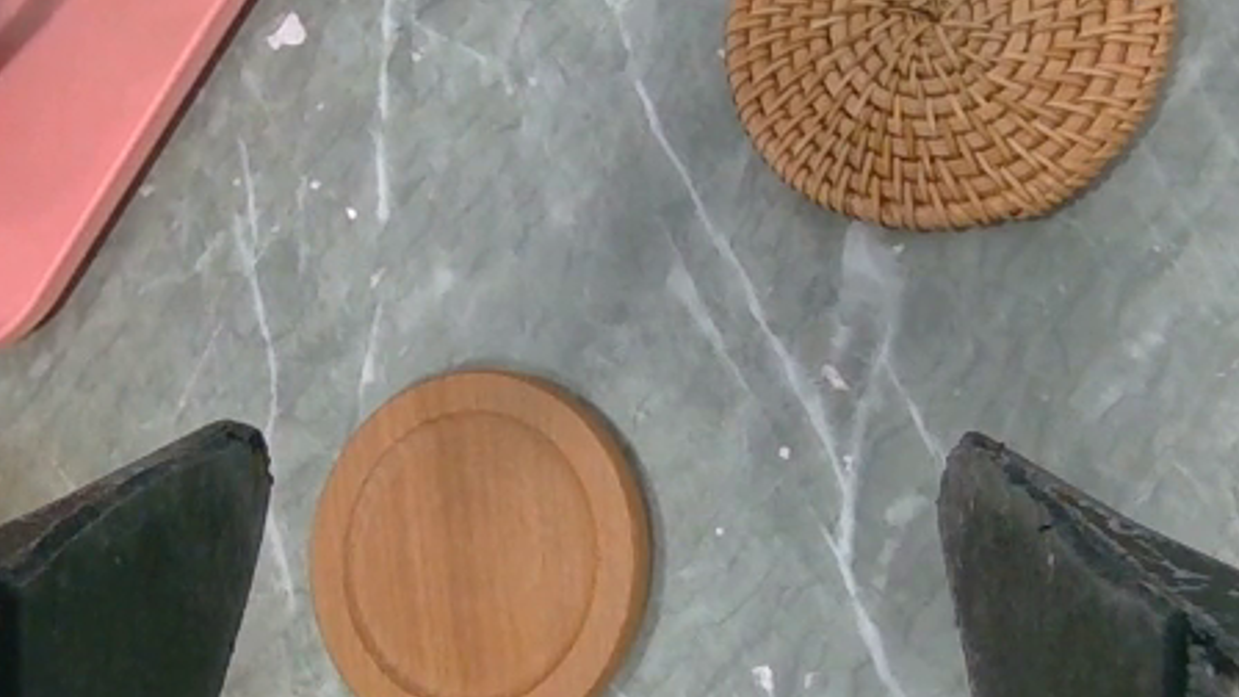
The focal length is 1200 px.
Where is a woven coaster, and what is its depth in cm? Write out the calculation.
Position in the image: (952, 9)
Edges: (728, 24), (1174, 24)
Span in the image = 1174 - 728 = 446 px
Actual span ~ 9.8 cm
Depth = focal length * actual span / span in the image = 1200 * 9.8 / 446 = 26.4 cm
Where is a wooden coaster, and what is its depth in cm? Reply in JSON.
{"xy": [479, 518], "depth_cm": 28.5}
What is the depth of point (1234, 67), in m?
0.247
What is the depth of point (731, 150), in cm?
28.6
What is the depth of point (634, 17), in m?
0.303
